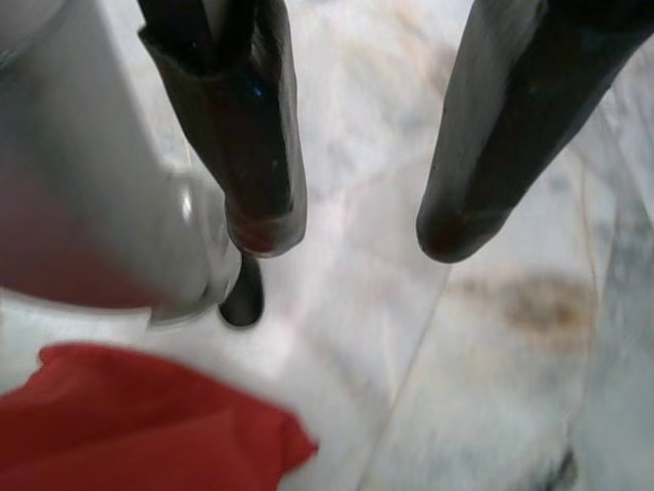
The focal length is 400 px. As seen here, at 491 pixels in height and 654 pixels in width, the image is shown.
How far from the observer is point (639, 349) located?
63.4 cm

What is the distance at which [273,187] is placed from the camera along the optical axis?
69mm

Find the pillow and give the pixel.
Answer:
(143, 430)

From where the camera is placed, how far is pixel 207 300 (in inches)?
12.28

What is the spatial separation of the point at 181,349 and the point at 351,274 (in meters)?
0.26

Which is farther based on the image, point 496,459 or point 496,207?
point 496,459

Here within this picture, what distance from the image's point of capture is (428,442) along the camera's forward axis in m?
0.58

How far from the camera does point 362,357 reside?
58.4 centimetres

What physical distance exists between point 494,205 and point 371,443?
1.871 ft

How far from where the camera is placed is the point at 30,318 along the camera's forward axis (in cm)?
53.6

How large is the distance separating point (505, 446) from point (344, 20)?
0.71 meters

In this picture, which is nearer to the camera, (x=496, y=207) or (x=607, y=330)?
(x=496, y=207)

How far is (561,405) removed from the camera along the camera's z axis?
60.5 cm

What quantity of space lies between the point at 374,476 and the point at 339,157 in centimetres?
46.6

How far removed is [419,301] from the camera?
605 millimetres

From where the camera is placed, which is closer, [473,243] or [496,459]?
[473,243]

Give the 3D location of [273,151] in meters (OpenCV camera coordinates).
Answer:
(-0.009, -0.015, 0.061)

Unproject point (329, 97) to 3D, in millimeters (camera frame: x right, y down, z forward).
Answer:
(-1, -240, 634)
